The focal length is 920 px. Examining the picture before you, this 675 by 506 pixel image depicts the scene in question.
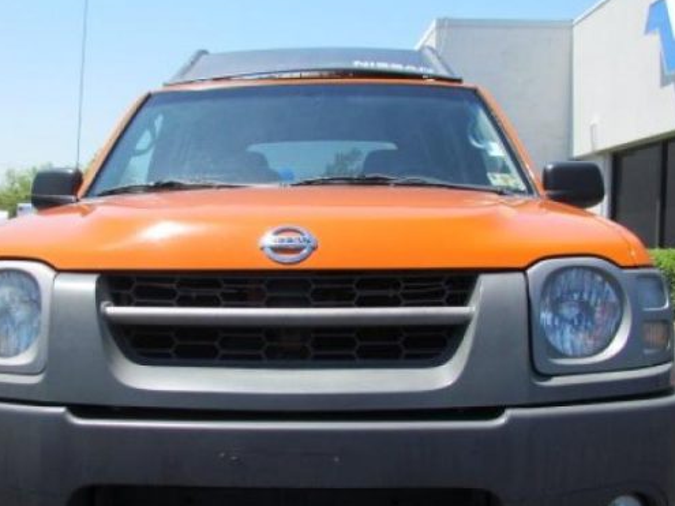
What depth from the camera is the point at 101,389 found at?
2.15m

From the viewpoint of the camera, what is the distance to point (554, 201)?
3.20 metres

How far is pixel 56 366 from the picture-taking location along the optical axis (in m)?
2.18

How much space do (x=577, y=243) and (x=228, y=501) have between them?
3.60 ft

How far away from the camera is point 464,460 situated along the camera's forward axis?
2098mm

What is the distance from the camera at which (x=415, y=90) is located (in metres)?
3.96

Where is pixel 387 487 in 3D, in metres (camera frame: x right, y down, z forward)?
(0.12, 0.54, 2.10)

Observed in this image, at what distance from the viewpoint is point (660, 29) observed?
54.9ft

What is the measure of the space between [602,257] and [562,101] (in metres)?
20.8

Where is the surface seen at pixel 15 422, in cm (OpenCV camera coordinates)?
(-77, 40, 214)

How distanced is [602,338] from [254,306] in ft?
2.88

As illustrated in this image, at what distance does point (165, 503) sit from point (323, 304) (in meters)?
0.63

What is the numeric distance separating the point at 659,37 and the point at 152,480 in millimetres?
16619

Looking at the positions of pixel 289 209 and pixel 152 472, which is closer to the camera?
pixel 152 472

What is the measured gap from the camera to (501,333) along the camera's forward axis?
2218 mm

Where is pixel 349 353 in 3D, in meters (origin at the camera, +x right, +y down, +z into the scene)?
(0.03, 0.25, 2.27)

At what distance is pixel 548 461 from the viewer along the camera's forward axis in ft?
6.99

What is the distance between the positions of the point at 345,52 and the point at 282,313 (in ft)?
8.66

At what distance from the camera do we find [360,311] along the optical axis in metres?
2.23
